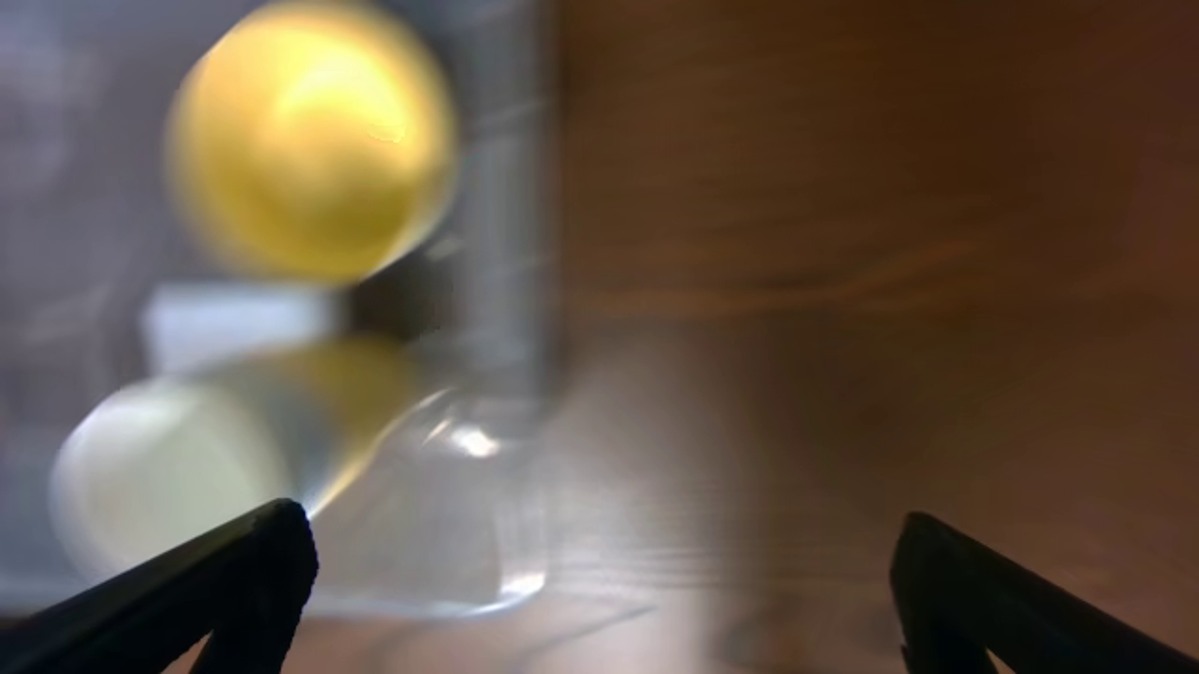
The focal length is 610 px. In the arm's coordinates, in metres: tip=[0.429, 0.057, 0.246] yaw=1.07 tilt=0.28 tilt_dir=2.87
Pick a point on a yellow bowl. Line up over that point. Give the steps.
Yellow bowl: at (310, 124)
Going straight down, the gripper lands at: (626, 326)
Error right in the image ≈ -0.147 m
Error up in the image ≈ 0.102 m
Image right, in the arm's axes = (cos(yaw), sin(yaw)) = (cos(1.07), sin(1.07)) = (0.480, 0.877)
Image up, in the arm's axes = (-sin(yaw), cos(yaw)) = (-0.877, 0.480)
Move = error right · image right + error up · image up = -0.147 · (0.480, 0.877) + 0.102 · (-0.877, 0.480) = (-0.160, -0.080) m
Goal = tip + move = (0.429, 0.057) + (-0.160, -0.080) = (0.269, -0.023) m
Length of the move = √((-0.160)² + (-0.080)²) = 0.179 m
Lined up to begin with (within 0.02 m)? 0.179 ≥ 0.02, so no
